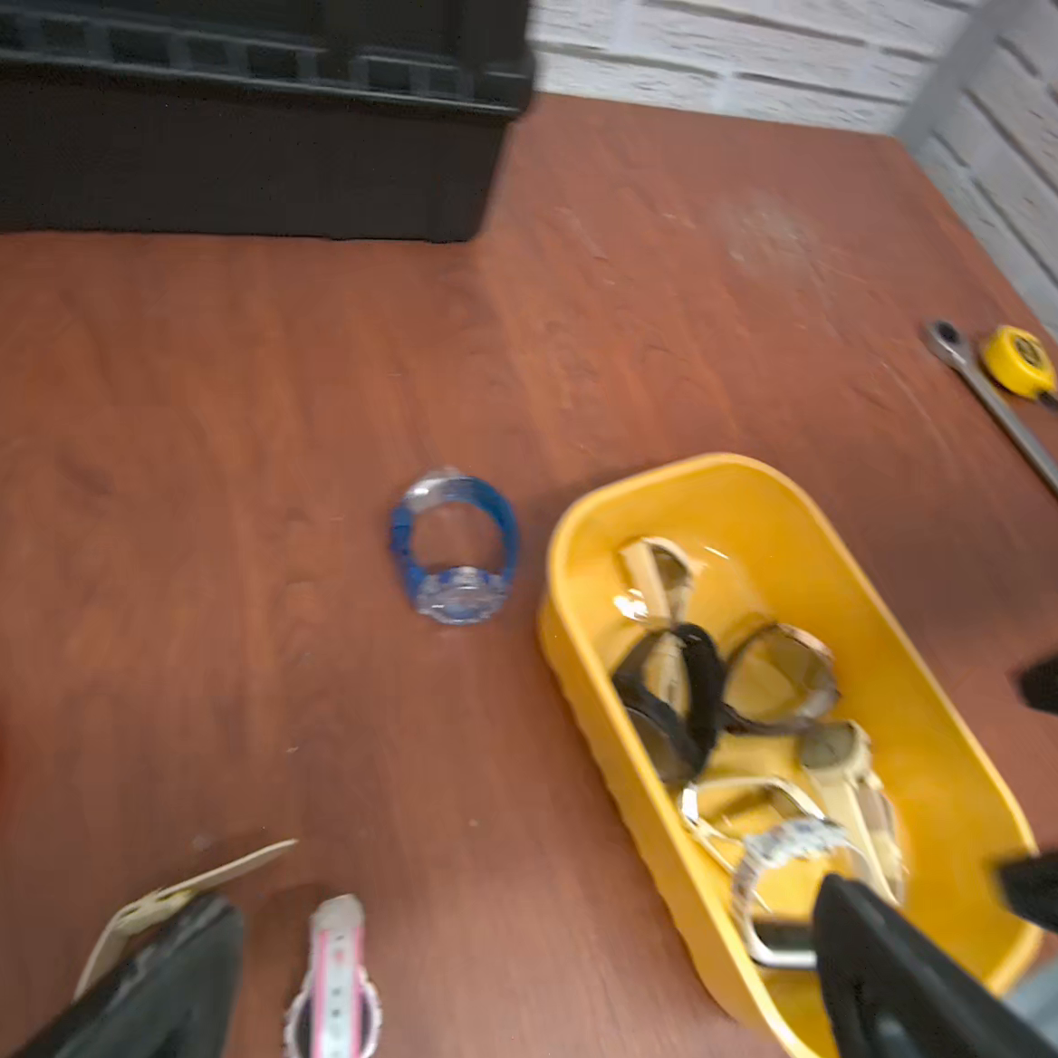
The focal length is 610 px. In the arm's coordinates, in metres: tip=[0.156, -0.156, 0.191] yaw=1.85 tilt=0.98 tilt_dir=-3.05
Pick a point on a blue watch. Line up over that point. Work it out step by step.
Blue watch: at (459, 594)
Where the gripper would land: (416, 901)
Gap right in the image ≈ 0.008 m
Gap up in the image ≈ 0.121 m
Image right, in the arm's axes = (cos(yaw), sin(yaw)) = (cos(1.85), sin(1.85)) = (-0.276, 0.961)
Image up, in the arm's axes = (-sin(yaw), cos(yaw)) = (-0.961, -0.276)
Move = gap right × image right + gap up × image up = 0.008 × (-0.276, 0.961) + 0.121 × (-0.961, -0.276) = (-0.118, -0.026) m
Target = tip + move = (0.156, -0.156) + (-0.118, -0.026) = (0.038, -0.182) m
Length of the move = √((-0.118)² + (-0.026)²) = 0.121 m
Lined up before moving (within 0.02 m)? 0.121 ≥ 0.02, so no
